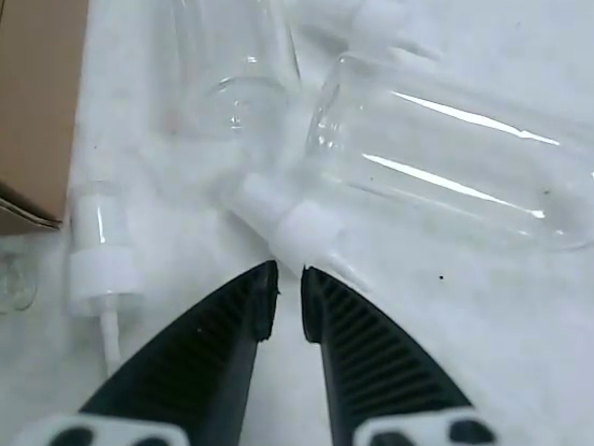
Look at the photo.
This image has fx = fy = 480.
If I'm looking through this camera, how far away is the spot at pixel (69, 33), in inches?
7.9 inches
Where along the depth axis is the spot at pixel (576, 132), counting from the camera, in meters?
0.189 meters
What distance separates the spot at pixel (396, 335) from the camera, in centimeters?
10.8 centimeters
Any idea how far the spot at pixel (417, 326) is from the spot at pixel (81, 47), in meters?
0.180 meters
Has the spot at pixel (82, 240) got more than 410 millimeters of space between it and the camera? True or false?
false
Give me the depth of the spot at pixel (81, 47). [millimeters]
211 millimeters
